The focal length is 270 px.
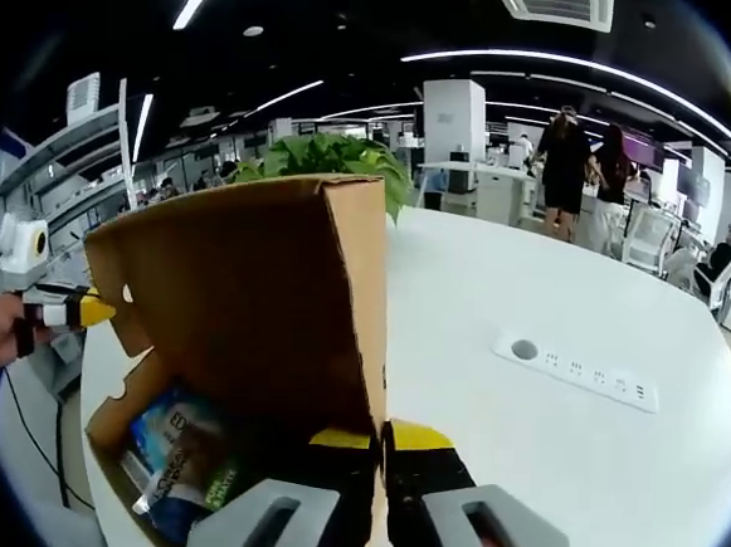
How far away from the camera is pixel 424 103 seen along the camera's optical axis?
461.7cm

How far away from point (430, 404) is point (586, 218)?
2723 millimetres

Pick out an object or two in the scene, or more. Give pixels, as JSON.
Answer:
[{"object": "packet", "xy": [175, 455]}]

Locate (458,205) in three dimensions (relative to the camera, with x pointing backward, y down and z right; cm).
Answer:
(-398.3, -110.7, 147.1)

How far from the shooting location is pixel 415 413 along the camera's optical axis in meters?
0.258

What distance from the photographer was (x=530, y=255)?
23.51 inches

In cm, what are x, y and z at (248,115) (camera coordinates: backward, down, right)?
(-511.0, -383.9, -281.7)

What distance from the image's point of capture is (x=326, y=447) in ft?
0.247

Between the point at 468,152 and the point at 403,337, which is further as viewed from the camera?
the point at 468,152

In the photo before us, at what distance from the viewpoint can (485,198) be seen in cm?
276.0

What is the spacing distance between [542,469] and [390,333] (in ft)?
0.904

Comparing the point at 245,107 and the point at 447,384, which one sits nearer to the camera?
the point at 447,384

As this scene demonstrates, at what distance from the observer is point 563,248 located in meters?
0.642

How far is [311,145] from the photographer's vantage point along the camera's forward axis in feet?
1.402

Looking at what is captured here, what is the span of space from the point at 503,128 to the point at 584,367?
6646mm

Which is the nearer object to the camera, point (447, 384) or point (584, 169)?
point (447, 384)

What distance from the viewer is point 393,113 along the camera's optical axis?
5.301 m

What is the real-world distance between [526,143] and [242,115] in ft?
20.546
